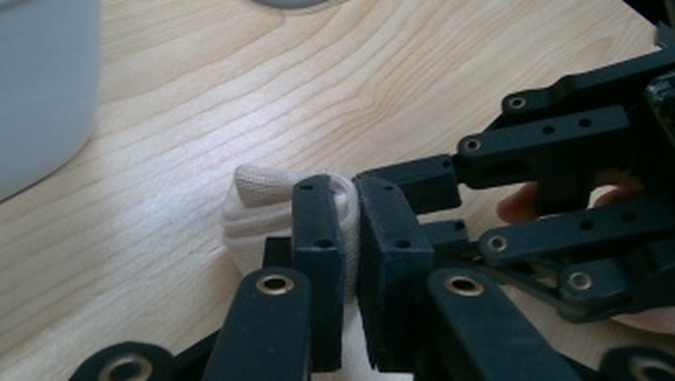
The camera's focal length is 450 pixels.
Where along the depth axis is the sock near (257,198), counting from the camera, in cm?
About 11.8 cm from the camera.
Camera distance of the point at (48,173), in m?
About 0.137 m from the camera.
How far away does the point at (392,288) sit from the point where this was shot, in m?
Depth: 0.075 m.
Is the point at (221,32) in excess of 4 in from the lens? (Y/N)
Y
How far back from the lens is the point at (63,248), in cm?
The point at (63,248) sits about 13.2 cm away.
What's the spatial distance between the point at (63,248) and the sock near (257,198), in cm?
It comes to 6.7 cm.
